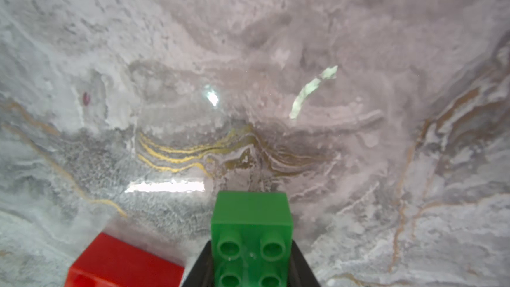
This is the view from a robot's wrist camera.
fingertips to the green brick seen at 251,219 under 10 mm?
nope

